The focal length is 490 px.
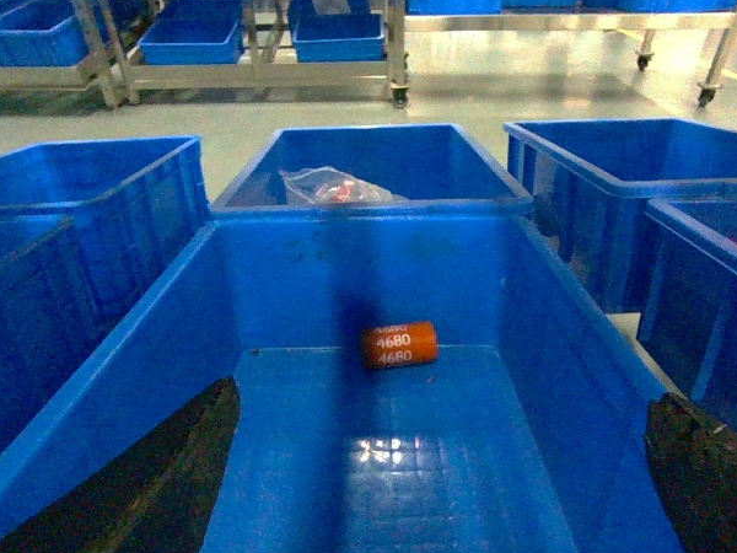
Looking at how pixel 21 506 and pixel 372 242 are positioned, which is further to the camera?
pixel 372 242

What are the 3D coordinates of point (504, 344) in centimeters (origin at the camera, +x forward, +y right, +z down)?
(53.7, 14.9, 7.5)

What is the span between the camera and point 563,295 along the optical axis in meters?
0.374

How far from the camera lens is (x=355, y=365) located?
0.550 meters

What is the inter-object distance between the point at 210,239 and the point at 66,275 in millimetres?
179

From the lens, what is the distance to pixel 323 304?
0.558 meters

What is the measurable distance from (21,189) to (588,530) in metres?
1.036

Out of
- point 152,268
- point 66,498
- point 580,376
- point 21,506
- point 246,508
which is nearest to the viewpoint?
point 66,498

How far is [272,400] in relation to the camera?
0.507 meters

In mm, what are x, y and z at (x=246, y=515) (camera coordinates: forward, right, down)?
(390, -97, 190)

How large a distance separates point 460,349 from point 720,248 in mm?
272

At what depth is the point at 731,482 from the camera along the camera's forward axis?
0.255ft

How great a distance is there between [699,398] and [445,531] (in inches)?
11.67

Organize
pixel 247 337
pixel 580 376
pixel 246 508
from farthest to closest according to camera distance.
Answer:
pixel 247 337 → pixel 246 508 → pixel 580 376

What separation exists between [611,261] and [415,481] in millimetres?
367

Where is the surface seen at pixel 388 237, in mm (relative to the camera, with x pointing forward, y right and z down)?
(526, 22, -41)

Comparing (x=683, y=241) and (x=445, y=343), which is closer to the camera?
(x=683, y=241)

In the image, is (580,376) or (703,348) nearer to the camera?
(580,376)

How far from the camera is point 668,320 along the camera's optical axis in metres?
0.520

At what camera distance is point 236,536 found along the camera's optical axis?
376mm

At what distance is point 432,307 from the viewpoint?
0.559m

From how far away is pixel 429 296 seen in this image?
0.553 meters

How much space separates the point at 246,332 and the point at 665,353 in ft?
1.540
